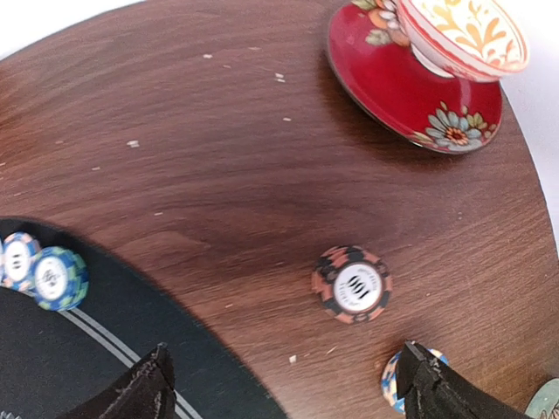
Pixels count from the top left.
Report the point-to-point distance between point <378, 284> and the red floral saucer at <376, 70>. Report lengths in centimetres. about 15 centimeters
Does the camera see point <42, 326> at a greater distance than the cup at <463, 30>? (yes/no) no
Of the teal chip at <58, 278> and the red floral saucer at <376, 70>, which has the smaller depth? the teal chip
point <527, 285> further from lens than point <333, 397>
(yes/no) yes
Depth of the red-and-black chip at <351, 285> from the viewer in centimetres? about 16 centimeters
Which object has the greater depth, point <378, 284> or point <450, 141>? point <450, 141>
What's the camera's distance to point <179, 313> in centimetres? about 16 centimeters
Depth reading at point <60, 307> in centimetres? about 14 centimeters
